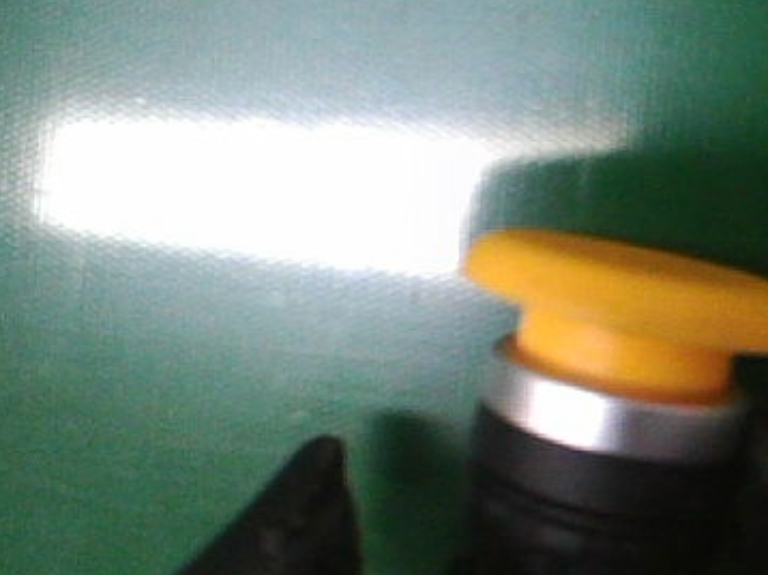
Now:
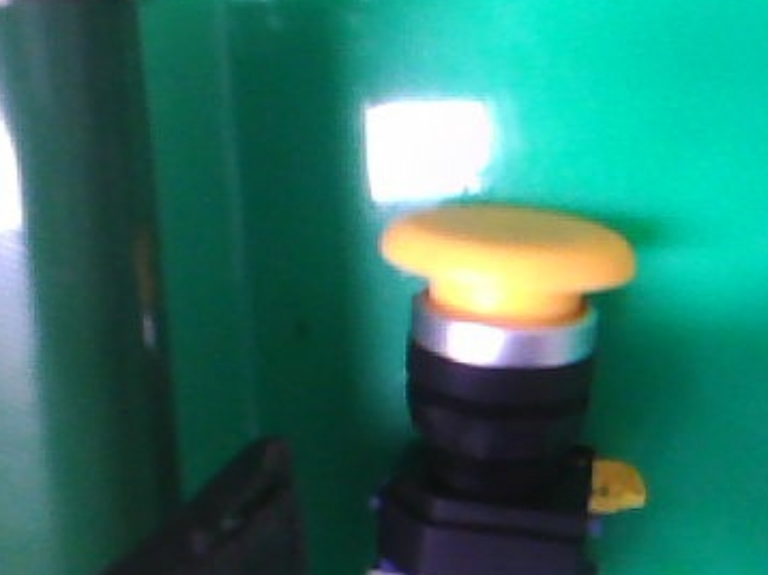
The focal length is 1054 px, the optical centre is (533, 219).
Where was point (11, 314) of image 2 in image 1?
out of view
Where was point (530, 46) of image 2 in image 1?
out of view
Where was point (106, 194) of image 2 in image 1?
out of view
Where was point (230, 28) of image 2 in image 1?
out of view
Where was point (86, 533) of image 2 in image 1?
out of view
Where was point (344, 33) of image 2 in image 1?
out of view
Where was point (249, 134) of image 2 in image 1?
out of view
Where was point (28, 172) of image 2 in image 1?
out of view
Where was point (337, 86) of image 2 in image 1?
out of view
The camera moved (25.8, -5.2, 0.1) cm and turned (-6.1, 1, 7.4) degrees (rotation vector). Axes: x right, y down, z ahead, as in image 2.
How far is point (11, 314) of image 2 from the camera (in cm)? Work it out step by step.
Match in image 1: out of view, so can't triangulate
Depth by eye: about 11.6 cm
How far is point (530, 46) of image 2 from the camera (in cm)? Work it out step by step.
Match in image 1: out of view, so can't triangulate
Depth by eye: about 17.8 cm
